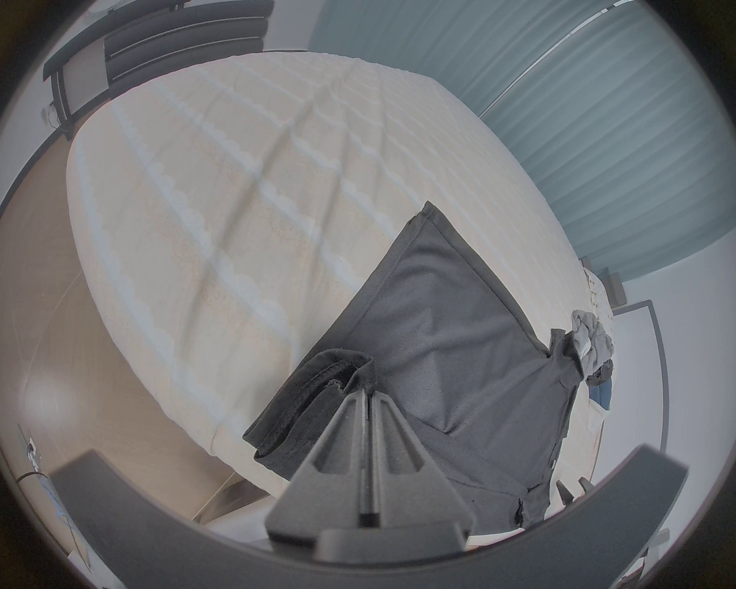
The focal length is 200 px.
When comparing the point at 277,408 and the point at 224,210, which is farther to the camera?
the point at 224,210

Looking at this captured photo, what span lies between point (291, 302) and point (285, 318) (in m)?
0.013

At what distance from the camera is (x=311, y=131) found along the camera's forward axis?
205 mm

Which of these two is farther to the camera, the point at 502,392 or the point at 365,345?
the point at 502,392

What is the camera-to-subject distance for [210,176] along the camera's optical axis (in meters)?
0.139

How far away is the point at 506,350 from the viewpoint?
0.231 m

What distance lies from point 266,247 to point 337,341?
0.095 m

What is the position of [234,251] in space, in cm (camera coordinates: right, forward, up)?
(-10.5, 13.7, 3.4)

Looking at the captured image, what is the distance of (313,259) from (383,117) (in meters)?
0.324

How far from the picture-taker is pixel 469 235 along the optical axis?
0.278 meters

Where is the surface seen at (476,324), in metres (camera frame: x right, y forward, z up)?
(0.131, 0.217, -0.036)

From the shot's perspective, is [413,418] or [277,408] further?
[413,418]

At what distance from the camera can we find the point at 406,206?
234mm

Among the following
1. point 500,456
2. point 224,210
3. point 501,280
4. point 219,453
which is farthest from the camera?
point 501,280

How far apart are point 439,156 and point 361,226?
0.273 m

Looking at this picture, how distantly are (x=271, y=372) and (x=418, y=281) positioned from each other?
155mm

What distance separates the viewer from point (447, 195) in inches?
11.27

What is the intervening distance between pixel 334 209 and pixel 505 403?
1.038 ft

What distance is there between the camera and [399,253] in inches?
7.88

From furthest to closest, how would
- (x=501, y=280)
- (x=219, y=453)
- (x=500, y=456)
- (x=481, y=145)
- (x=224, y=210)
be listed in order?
(x=481, y=145) > (x=501, y=280) > (x=500, y=456) > (x=224, y=210) > (x=219, y=453)

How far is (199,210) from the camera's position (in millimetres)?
129

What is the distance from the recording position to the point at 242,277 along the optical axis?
0.136m

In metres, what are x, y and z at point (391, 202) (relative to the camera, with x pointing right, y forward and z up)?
(0.029, 0.224, 0.109)
